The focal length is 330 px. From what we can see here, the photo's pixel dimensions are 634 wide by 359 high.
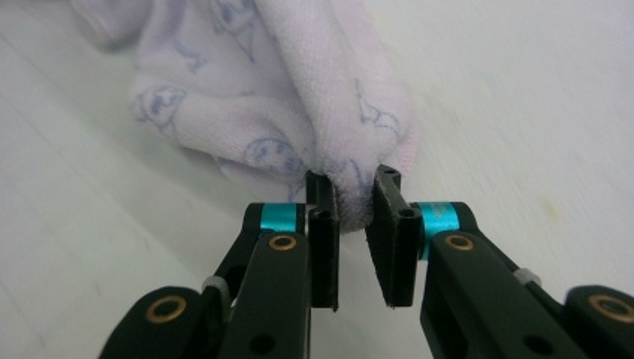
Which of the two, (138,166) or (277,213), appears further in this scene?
(138,166)

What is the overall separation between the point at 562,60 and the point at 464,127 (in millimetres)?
82

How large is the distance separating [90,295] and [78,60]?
154 mm

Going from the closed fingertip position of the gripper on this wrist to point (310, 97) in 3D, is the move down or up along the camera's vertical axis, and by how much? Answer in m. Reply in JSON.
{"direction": "up", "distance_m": 0.032}

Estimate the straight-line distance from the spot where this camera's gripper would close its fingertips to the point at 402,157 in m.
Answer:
0.051

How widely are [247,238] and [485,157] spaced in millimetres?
127

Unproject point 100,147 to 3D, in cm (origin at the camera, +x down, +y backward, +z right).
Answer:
(-1.7, -16.8, -11.3)

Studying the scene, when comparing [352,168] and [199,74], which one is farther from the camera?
[199,74]

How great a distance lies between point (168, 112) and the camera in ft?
0.467

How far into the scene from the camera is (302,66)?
0.335 ft

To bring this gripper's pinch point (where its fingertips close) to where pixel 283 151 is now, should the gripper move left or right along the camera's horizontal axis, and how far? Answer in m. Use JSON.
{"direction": "left", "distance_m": 0.022}

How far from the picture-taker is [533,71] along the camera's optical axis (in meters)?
0.182

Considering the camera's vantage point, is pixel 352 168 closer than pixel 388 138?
Yes

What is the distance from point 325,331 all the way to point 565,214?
114mm

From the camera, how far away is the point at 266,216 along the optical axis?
0.084m

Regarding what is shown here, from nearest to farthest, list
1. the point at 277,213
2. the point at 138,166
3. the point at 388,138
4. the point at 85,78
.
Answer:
the point at 277,213 < the point at 388,138 < the point at 138,166 < the point at 85,78

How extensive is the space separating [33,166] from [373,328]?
181 mm

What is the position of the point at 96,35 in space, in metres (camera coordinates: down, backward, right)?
(-0.096, -0.215, -0.147)

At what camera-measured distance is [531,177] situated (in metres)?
0.149

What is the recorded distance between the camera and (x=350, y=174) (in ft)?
0.322

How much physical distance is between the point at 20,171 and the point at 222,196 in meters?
0.108

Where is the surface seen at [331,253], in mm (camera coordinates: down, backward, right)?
(18, -78, 3)

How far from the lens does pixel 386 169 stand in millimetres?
105

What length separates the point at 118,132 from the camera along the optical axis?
173 mm

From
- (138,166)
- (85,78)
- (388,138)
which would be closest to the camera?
(388,138)

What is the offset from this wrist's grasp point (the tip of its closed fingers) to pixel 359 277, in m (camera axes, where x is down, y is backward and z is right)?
(0.033, -0.018, 0.008)

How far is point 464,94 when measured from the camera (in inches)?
6.91
